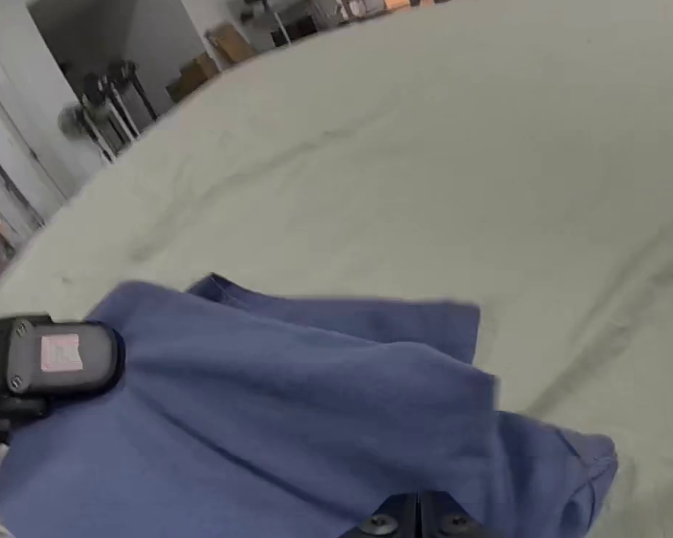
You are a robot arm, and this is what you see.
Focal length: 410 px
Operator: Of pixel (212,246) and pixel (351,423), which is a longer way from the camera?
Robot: pixel (212,246)
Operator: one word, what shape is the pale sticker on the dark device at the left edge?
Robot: Rectangular
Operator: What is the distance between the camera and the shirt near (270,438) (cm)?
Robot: 13.6
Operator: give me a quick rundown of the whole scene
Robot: A blue piece of cloth lies bunched and folded on a wide pale, wrinkled surface. A dark gripper-like part pokes in at the bottom edge and another dark device sits at the left over the cloth. The background at the top left is blurry, with some stands and brown boxes.
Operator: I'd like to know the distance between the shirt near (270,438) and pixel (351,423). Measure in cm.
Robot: 3.2
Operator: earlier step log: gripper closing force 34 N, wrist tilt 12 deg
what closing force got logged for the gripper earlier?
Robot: The logged closing force was 34 N.
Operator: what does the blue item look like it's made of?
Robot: It looks like soft woven or knit fabric.
